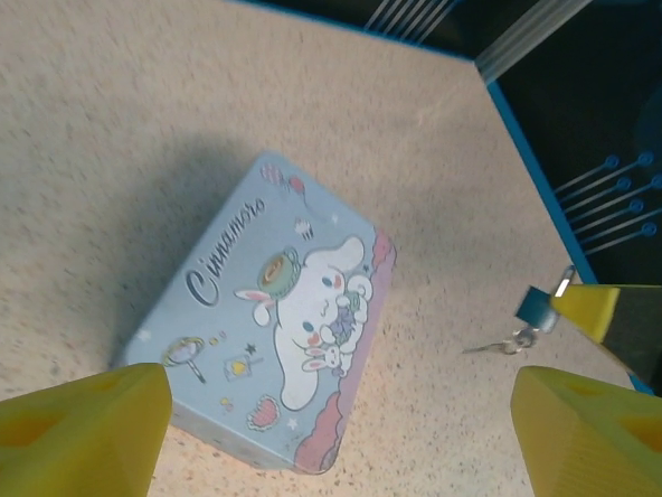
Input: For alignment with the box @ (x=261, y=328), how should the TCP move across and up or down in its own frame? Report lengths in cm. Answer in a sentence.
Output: The in-plane displacement from the gripper axis to the box @ (x=261, y=328) amounts to 4.6 cm left and 9.2 cm down.
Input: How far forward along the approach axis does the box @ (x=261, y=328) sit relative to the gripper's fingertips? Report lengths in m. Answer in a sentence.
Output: The remaining forward travel before the fingers are even with the box @ (x=261, y=328) is 0.128 m.
